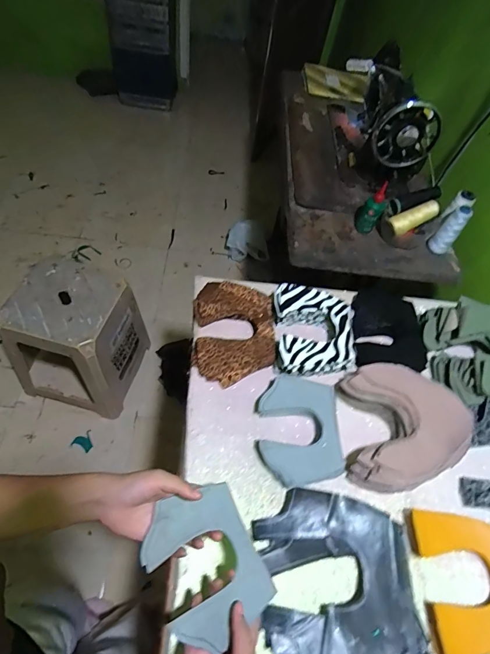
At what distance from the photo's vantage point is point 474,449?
1.971 ft

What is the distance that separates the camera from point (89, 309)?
102.4 cm

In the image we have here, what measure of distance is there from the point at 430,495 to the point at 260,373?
0.31m

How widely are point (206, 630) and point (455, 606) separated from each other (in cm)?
31.8

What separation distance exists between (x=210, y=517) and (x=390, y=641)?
24.3 cm

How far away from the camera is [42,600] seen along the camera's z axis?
509mm

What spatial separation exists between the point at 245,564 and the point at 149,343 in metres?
1.03

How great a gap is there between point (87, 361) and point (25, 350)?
0.40m

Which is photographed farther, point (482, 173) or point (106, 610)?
point (106, 610)

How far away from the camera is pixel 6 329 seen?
0.97 m

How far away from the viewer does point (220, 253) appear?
1.66m

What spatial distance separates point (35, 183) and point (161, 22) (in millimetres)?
956

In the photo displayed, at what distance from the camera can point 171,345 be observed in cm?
136.2

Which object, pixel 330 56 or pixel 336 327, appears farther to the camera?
pixel 330 56

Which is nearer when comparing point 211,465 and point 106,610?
point 211,465

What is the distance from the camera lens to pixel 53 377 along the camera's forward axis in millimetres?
1314

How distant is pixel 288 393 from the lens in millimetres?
581

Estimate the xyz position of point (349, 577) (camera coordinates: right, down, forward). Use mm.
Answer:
(133, 319, 478)

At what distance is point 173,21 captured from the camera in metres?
1.81

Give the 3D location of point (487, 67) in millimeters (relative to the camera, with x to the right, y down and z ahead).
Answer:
(547, -585, 847)

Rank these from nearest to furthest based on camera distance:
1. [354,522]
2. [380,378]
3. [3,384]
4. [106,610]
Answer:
[354,522], [380,378], [106,610], [3,384]

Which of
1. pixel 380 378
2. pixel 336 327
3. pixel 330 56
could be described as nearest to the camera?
pixel 380 378

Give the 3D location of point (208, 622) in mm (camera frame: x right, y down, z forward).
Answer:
(-38, 305, 388)
